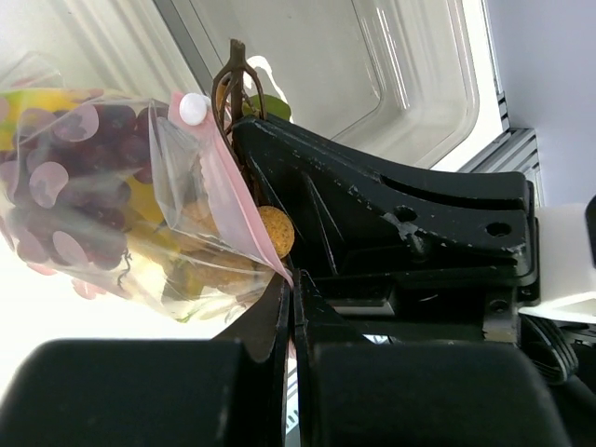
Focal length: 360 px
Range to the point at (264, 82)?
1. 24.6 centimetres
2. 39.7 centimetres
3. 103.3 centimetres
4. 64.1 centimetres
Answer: 2
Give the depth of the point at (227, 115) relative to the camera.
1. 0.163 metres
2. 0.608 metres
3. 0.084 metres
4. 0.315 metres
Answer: 1
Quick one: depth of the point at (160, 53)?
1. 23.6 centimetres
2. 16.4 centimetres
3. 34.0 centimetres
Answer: 3
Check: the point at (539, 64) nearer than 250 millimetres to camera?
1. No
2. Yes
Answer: 1
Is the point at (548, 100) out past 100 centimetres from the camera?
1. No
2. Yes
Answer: 1
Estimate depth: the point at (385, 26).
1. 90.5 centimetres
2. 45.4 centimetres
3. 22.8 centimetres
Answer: 2
